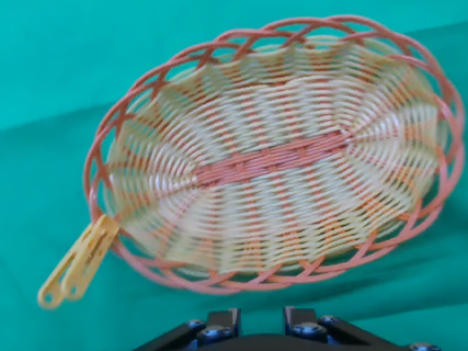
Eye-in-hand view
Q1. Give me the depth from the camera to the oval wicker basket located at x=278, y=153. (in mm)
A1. The oval wicker basket located at x=278, y=153 sits about 313 mm away.

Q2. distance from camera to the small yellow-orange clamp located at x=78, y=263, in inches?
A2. Close to 10.3 in.

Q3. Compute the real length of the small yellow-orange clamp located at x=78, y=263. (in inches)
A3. 2.2 in, roughly.

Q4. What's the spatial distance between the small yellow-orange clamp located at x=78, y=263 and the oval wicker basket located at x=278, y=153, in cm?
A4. It's about 13.3 cm.

